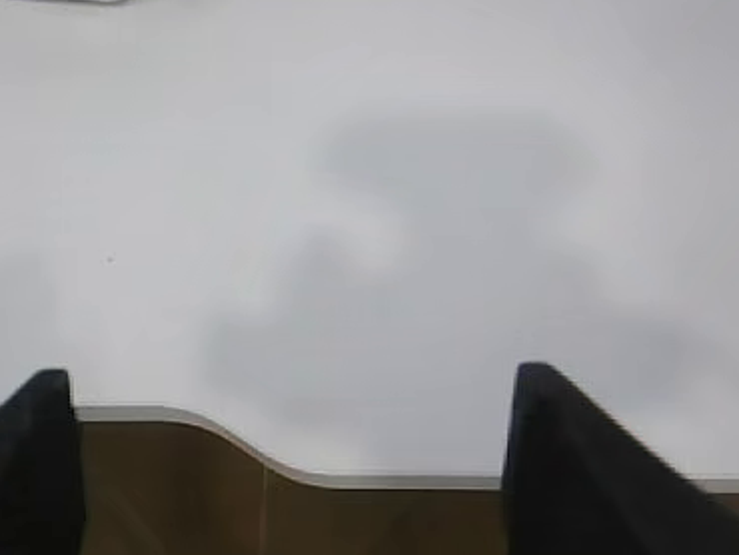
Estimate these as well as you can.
[request] How far is the surface at (72, 144) from the surface at (414, 6)? Tell me briefly.
[reply] ~6.4 inches
[request] How far from the camera would you say the surface at (722, 308) is? Answer in a sentence.
[reply] Its depth is about 14.5 inches.
[request] For this image, determine the depth of the surface at (302, 274). Answer in a sentence.
[reply] The camera is 14.9 inches from the surface at (302, 274).
[request] Tell me the distance from the camera to the surface at (364, 134). Answer in a sentence.
[reply] The surface at (364, 134) sits about 16.1 inches away.
[request] Could you estimate how far the surface at (414, 6) is from the camera? Tell me briefly.
[reply] Depth: 17.3 inches.
[request] need distance the surface at (364, 134) to the surface at (722, 308)
Tell me briefly.
[reply] Close to 6.0 inches.
[request] From the camera, how far is the surface at (48, 304)? Tell me briefly.
[reply] 14.8 inches from the camera.
[request] Let me know the depth of the surface at (384, 238). Tell me briefly.
[reply] Estimated at 15.2 inches.
